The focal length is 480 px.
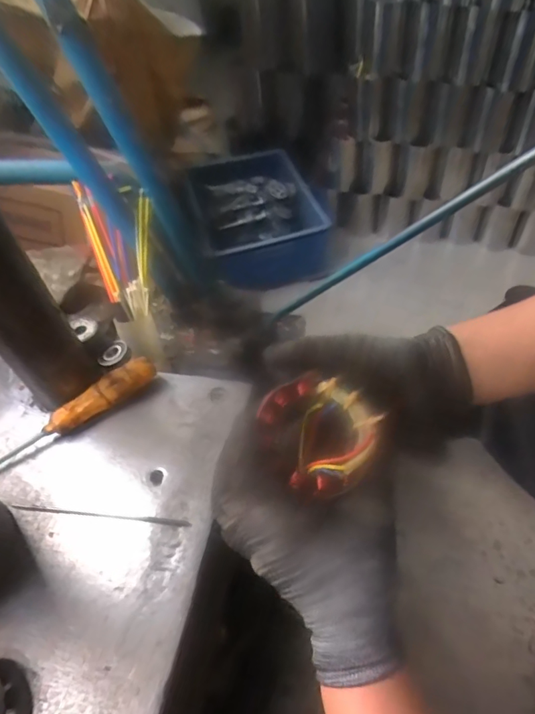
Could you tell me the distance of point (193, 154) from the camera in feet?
4.282

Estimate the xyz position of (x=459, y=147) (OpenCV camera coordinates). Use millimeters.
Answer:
(433, -464, 1101)

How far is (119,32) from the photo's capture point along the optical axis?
91.2 centimetres

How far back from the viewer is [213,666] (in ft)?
1.974

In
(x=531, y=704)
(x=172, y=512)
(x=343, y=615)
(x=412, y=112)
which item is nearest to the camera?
(x=343, y=615)

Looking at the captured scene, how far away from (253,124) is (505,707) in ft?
4.564

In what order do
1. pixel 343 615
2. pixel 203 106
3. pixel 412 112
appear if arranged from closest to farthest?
pixel 343 615
pixel 412 112
pixel 203 106

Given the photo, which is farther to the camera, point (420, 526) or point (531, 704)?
point (420, 526)

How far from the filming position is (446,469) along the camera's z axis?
2.754 ft

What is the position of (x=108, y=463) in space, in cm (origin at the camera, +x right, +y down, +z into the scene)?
(-14.8, 10.2, 45.8)

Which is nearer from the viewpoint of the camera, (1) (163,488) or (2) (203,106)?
(1) (163,488)

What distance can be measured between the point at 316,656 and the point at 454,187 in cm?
117.7

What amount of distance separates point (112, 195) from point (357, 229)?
946 millimetres

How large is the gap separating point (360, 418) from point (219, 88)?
1.260 m

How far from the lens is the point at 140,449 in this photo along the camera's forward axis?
1.528 feet

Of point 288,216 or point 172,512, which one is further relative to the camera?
point 288,216

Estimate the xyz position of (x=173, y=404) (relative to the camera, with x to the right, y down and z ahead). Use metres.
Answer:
(-0.094, 0.050, 0.498)

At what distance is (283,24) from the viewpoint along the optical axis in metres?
1.207

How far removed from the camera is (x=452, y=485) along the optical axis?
829 mm

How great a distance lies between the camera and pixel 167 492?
433 mm

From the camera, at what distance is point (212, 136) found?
1444 millimetres

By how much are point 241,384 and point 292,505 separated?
0.695 ft

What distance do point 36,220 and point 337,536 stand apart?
33.22 inches
